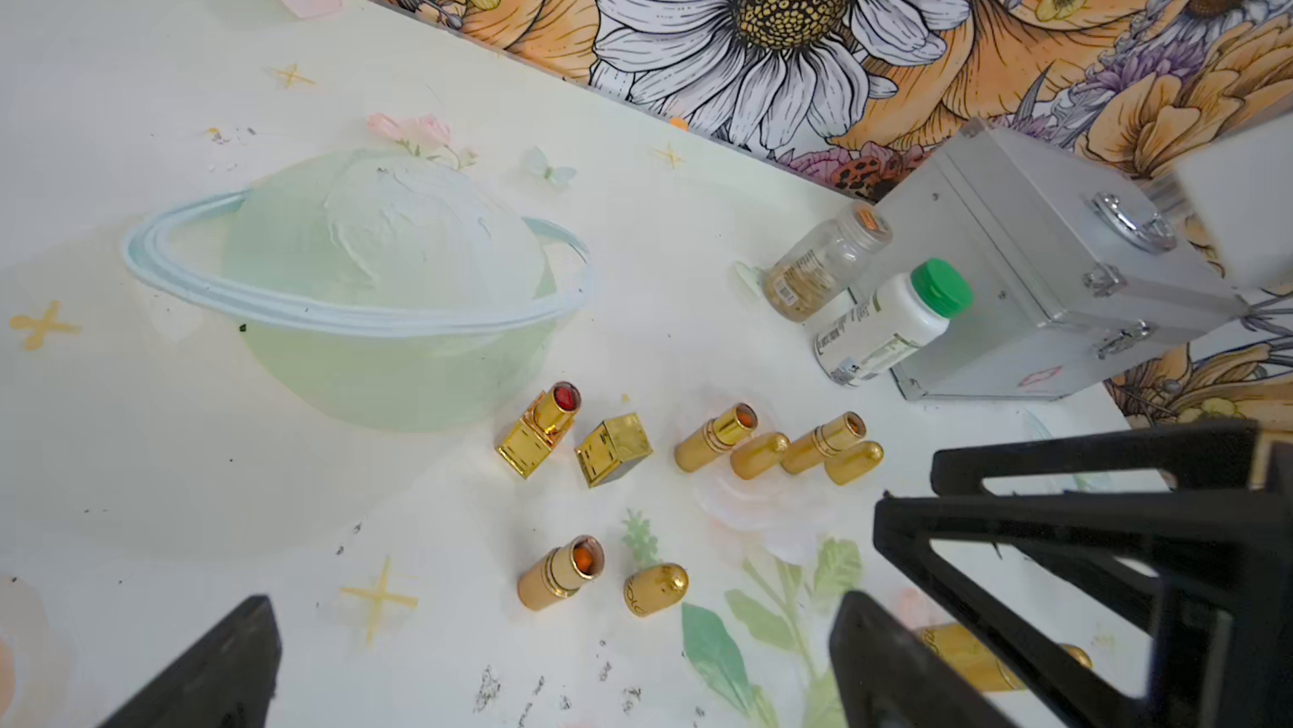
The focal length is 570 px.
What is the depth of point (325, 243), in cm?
33.5
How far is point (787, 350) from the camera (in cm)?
46.1
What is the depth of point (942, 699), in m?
0.074
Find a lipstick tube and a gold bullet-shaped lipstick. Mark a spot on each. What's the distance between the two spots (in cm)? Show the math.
Lipstick tube: at (840, 432), depth ≈ 35.3 cm
Gold bullet-shaped lipstick: at (733, 425), depth ≈ 31.7 cm
Difference across the image ≈ 7.9 cm
Depth difference = 35.3 - 31.7 = 3.6 cm
Total distance = √(difference across the image² + depth difference²) = √(7.9² + 3.6²) = 8.7 cm
